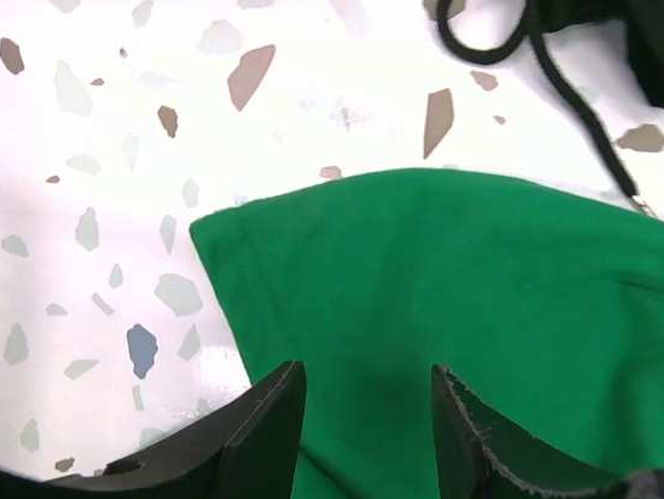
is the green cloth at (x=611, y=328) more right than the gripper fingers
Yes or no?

Yes

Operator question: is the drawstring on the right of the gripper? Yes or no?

Yes

